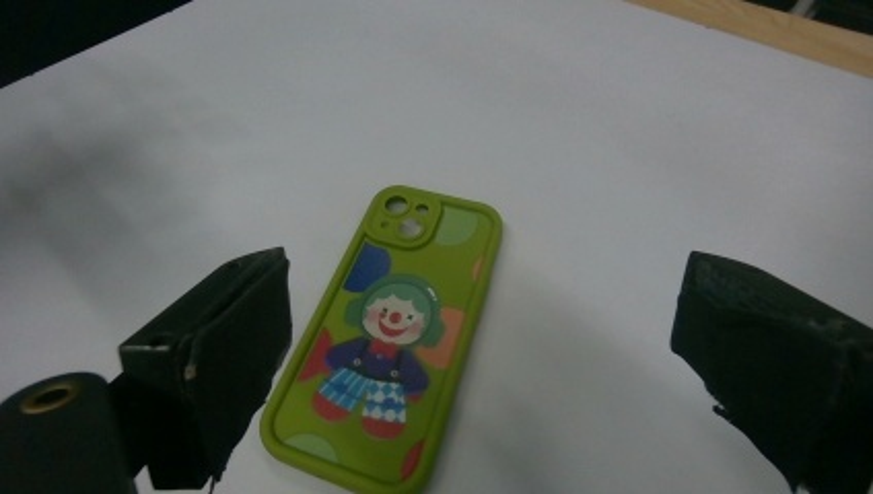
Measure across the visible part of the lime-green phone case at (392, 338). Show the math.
Actual size ~ 7.5 cm
Edges: (315, 311), (463, 363)
Size in pixels = sqrt((463 - 315)**2 + (363 - 311)**2) = 157 px
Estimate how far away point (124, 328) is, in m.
0.232
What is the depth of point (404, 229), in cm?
24.2
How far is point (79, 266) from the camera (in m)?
0.257
